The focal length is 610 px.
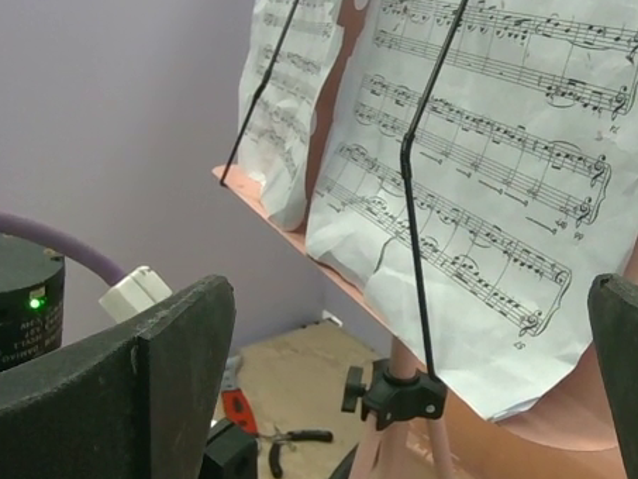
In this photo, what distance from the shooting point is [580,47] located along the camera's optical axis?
210mm

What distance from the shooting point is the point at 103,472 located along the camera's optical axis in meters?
0.095

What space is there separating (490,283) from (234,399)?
715 millimetres

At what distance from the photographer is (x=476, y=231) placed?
0.252 meters

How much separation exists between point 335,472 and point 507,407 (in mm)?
607

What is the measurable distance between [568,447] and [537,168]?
0.103 m

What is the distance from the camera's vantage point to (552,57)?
0.222 meters

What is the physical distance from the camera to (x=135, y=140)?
0.883 m

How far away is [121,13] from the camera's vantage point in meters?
0.818

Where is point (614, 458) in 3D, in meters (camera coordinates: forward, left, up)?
(0.497, -0.254, -0.190)

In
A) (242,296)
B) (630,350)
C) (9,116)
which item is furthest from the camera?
(242,296)

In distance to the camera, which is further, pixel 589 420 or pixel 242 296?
pixel 242 296

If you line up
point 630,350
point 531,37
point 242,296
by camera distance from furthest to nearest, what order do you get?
point 242,296 → point 531,37 → point 630,350

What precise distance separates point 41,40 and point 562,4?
71.2cm

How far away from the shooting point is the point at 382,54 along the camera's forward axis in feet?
1.069

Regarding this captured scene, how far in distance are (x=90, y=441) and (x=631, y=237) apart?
6.59 inches

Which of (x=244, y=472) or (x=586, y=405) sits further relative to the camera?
(x=244, y=472)

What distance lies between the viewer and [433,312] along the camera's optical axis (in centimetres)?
25.1

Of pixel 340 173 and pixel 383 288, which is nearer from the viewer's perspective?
pixel 383 288

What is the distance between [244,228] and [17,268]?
2.553 ft

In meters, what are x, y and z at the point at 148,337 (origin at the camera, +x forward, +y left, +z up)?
(0.109, 0.028, -0.016)

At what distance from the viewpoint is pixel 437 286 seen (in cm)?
25.8

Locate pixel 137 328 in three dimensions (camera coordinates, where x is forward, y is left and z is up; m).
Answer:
(0.112, 0.031, -0.015)
